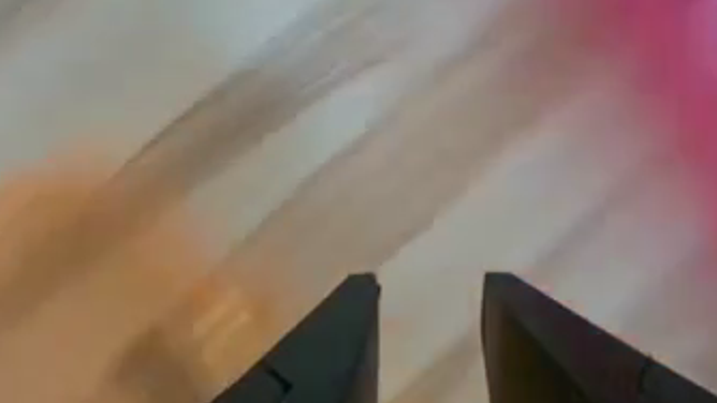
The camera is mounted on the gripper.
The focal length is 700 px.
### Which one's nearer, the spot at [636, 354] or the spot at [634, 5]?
The spot at [636, 354]

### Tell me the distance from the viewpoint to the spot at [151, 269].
Approx. 0.223 m

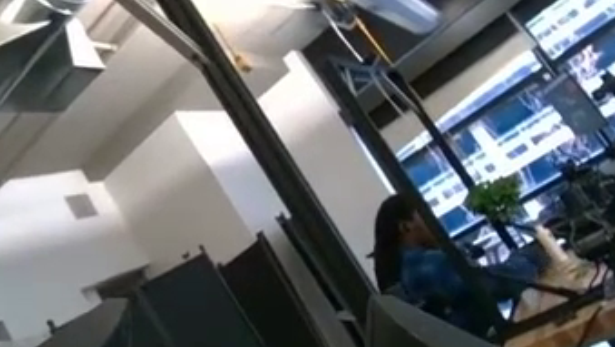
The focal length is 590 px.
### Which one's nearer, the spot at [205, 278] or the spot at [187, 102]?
The spot at [205, 278]

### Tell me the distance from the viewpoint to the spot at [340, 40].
Approx. 5.207 m

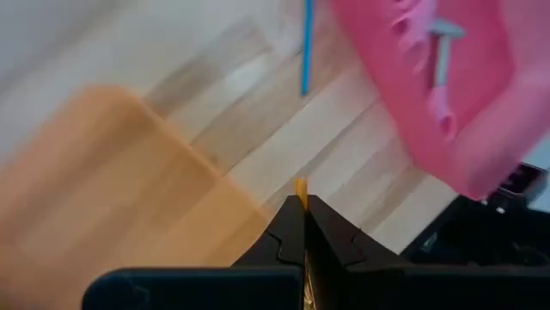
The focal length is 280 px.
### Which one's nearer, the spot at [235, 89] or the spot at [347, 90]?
The spot at [235, 89]

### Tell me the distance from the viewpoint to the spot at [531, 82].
Approx. 0.309 m

